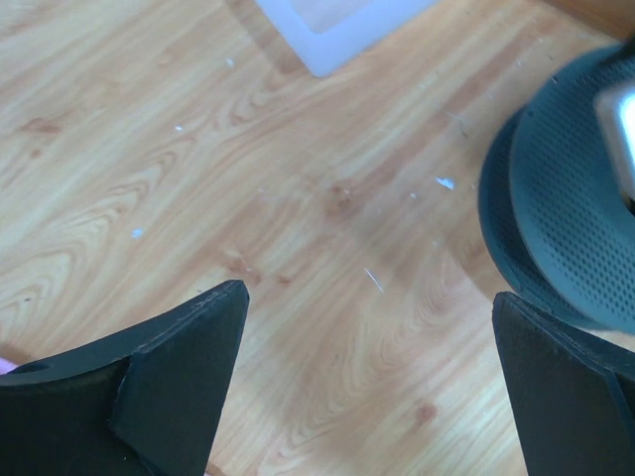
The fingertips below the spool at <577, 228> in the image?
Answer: yes
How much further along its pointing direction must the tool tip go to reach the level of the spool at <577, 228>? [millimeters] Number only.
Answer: 99
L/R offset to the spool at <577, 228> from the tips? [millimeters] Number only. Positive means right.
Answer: 129
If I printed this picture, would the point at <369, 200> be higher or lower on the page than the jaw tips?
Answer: higher
